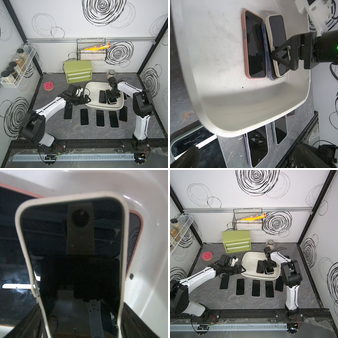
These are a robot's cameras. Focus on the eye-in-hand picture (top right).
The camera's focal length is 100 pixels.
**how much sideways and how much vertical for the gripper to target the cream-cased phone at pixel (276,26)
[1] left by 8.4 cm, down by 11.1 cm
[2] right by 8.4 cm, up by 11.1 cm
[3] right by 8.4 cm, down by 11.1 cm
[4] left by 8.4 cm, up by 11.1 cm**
2

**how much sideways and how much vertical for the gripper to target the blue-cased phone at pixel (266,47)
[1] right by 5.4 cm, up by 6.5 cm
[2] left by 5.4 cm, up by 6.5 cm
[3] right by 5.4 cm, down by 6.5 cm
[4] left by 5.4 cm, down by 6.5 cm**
1

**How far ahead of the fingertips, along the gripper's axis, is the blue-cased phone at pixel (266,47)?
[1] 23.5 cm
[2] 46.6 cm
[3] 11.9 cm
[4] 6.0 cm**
1

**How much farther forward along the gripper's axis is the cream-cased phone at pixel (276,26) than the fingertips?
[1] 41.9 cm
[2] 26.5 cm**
2

